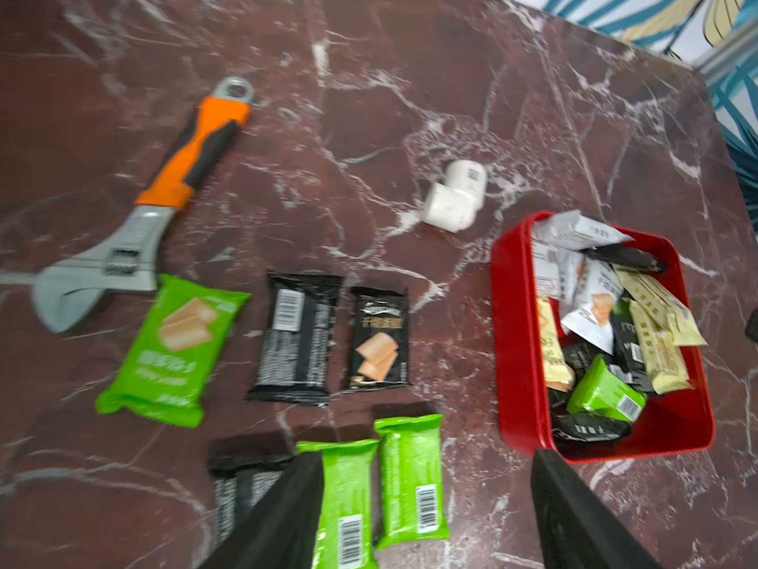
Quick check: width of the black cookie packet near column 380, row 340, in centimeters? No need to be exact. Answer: about 4 cm
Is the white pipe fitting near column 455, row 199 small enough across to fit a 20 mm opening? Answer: no
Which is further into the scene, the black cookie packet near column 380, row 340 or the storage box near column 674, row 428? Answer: the storage box
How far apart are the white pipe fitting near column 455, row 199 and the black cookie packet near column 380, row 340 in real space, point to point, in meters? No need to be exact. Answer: about 0.13 m
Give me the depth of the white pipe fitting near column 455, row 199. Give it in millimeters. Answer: about 281 mm
